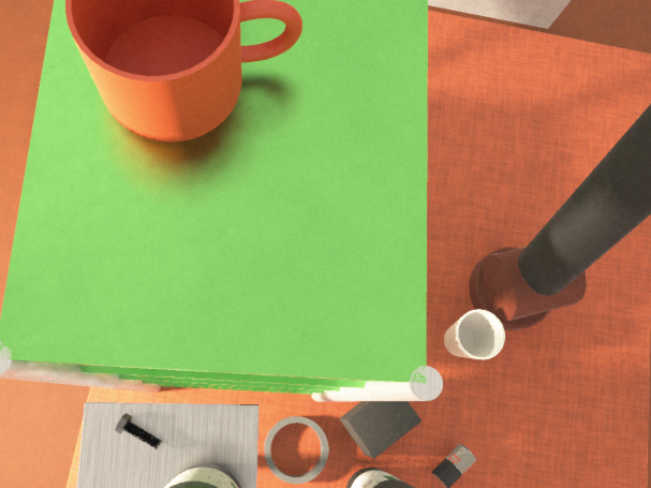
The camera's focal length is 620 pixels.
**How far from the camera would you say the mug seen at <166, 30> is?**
39.7 centimeters

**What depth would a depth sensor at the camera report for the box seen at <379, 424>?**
86.5 centimeters

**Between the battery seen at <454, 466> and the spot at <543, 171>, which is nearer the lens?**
The battery seen at <454, 466>

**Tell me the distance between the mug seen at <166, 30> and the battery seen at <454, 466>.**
74.6 centimeters

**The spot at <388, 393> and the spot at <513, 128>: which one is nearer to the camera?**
The spot at <388, 393>

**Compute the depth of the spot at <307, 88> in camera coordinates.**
40.3 centimeters

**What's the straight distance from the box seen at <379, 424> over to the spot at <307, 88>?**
58.7 centimeters

